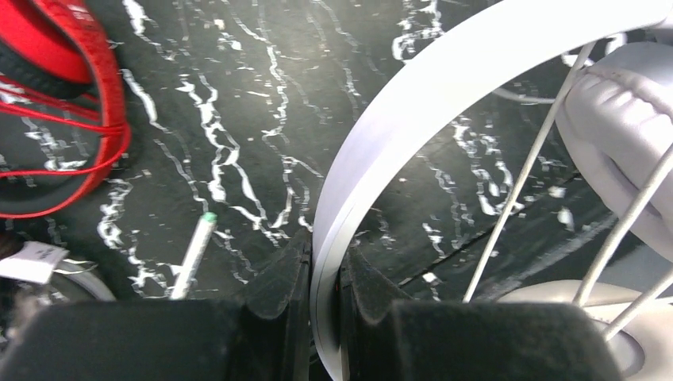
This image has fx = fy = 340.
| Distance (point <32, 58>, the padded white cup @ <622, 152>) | 31.6 centimetres |
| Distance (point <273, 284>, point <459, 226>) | 31.5 centimetres |
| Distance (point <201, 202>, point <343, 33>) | 20.2 centimetres |
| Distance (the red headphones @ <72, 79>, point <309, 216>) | 21.5 centimetres |
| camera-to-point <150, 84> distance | 29.6 centimetres |
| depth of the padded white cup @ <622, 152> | 11.8 centimetres |
